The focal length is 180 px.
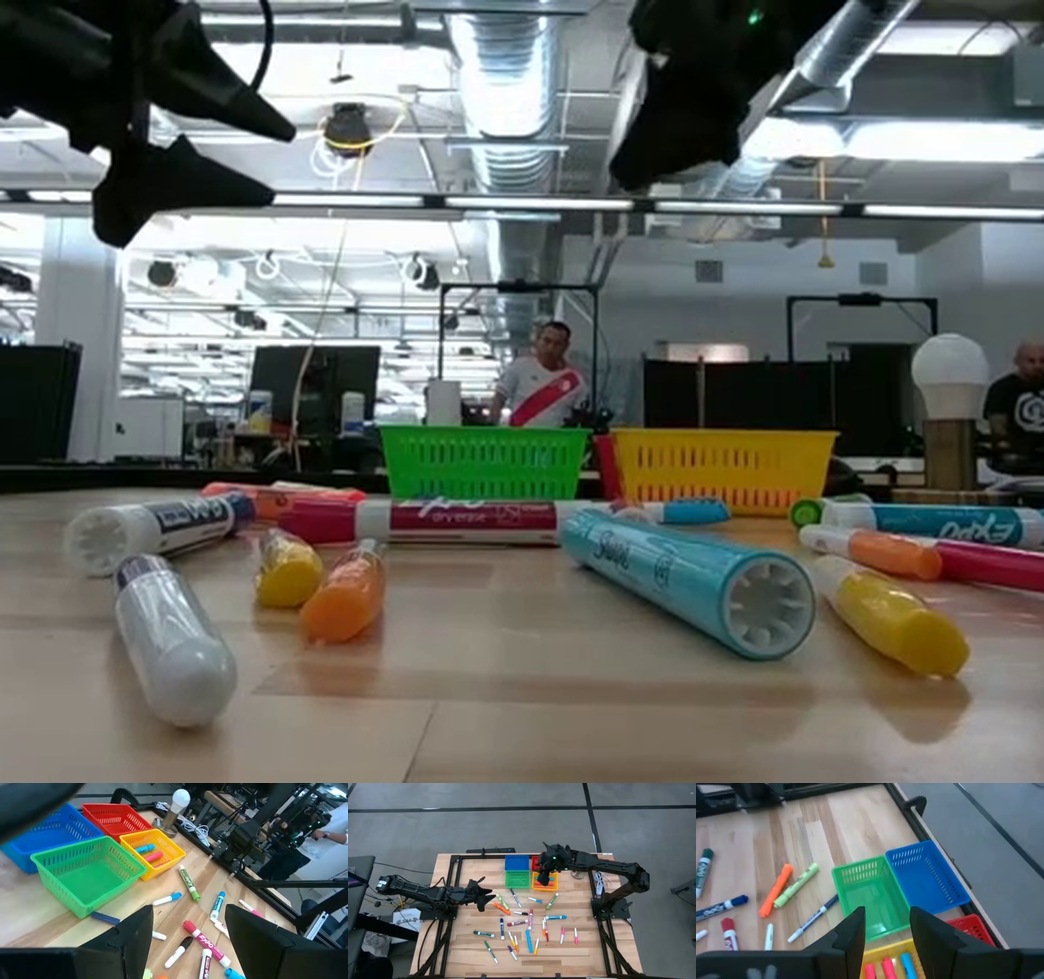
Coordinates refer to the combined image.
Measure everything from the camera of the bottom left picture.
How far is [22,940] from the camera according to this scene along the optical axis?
0.721ft

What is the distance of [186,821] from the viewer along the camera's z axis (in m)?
0.75

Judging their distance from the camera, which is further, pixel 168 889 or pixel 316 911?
pixel 316 911

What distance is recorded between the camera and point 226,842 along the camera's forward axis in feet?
2.61

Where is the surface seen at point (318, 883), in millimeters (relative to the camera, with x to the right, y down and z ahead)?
(467, 2, 566)

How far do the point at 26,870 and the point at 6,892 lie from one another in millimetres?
43

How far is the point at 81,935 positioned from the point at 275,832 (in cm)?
220.8

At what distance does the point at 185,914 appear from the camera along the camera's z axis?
0.41 metres

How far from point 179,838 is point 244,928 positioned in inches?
24.36

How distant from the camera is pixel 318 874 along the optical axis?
3900 mm

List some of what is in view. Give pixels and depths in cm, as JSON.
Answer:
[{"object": "yellow bin", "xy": [163, 844], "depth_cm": 50.4}]

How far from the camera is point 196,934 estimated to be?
0.36 meters

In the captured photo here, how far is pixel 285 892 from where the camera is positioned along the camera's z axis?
3.28m

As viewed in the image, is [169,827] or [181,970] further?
[169,827]

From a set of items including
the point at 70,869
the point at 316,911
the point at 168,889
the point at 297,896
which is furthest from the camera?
the point at 297,896

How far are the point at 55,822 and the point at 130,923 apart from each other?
0.40m

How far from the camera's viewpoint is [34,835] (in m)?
0.33

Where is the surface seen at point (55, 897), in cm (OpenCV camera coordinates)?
(-19.0, 2.4, 27.7)
